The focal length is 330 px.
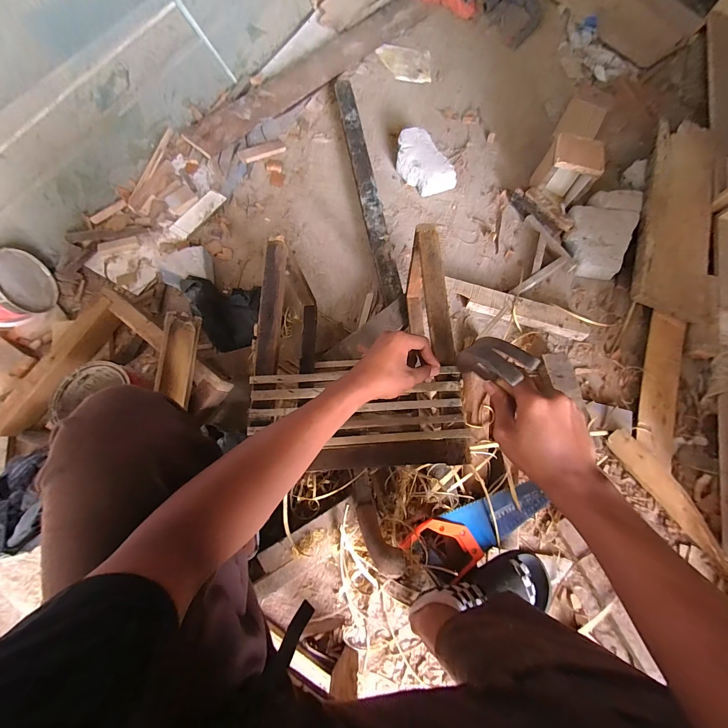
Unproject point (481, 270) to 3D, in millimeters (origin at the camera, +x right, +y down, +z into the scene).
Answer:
(337, -269, 943)

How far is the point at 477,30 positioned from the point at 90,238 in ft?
5.042

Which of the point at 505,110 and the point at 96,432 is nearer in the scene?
the point at 96,432

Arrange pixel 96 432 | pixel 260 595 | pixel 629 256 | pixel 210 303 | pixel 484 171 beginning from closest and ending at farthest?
pixel 96 432 < pixel 260 595 < pixel 210 303 < pixel 629 256 < pixel 484 171

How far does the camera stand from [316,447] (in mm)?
375

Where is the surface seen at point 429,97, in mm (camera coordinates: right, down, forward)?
(224, -917, 1130)

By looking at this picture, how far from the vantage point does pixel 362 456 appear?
43.7 centimetres

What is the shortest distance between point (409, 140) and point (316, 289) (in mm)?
530

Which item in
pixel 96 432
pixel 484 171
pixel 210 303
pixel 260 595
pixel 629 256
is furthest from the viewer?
pixel 484 171

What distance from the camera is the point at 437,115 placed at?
110.4cm

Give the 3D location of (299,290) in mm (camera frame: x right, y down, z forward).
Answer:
(-130, -148, 665)

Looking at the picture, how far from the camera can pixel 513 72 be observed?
1.186m

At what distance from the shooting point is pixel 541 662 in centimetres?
34.5

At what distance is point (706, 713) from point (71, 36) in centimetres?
155.0

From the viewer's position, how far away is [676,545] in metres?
0.737

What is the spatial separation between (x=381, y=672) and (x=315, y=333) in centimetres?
70.9

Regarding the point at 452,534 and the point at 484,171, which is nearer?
the point at 452,534

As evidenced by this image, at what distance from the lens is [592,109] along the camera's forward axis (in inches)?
44.46

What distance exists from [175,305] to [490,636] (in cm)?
96.1

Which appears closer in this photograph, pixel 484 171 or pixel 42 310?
pixel 42 310

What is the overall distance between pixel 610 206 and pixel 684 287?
0.969 feet

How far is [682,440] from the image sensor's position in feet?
2.602

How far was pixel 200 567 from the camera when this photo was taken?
0.959ft
